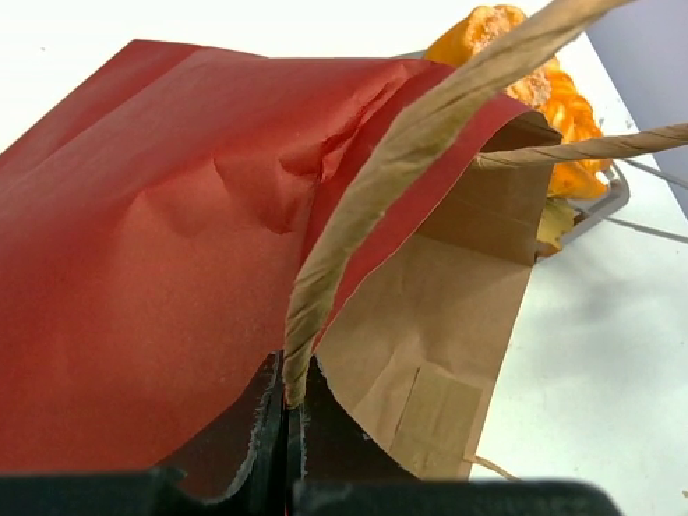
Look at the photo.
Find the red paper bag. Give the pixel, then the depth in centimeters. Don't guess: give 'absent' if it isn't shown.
(113, 293), 19.8 cm
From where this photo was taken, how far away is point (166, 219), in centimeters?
21.0 cm
